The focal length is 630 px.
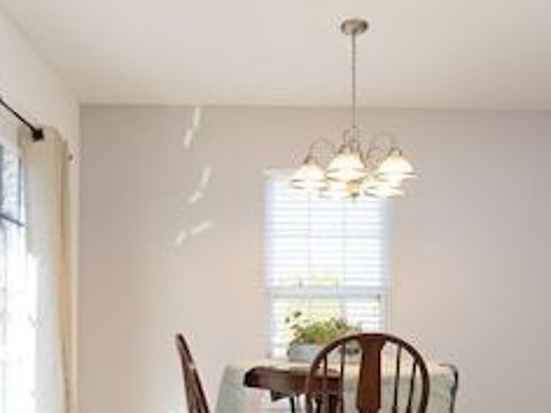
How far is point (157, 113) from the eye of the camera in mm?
4136

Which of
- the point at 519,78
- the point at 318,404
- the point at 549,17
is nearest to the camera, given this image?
the point at 318,404

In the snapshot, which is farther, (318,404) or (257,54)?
(257,54)

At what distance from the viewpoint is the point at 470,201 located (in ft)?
13.6

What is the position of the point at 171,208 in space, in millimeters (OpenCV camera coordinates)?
(-655, 44, 4015)

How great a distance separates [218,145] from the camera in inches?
162

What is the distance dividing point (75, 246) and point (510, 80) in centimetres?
276

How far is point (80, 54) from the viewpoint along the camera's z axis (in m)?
3.45

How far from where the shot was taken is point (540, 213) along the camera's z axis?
4.16m

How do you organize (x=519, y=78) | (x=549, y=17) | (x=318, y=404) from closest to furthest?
(x=318, y=404), (x=549, y=17), (x=519, y=78)

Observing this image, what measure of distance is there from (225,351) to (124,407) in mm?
714

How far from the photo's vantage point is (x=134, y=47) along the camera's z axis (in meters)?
3.37

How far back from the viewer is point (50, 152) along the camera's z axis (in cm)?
320

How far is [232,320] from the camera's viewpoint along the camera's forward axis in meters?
3.90

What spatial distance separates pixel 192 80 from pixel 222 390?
1.82 metres

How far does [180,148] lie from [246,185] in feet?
1.56

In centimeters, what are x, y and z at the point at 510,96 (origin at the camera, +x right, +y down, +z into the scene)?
(144, -63, 404)

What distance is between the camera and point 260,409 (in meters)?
3.77

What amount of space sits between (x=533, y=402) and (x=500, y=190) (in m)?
1.39

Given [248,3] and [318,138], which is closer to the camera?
[248,3]

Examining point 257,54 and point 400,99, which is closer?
point 257,54

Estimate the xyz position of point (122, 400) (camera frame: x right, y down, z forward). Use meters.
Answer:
(-0.95, 1.22, 3.78)

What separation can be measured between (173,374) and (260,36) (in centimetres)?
203
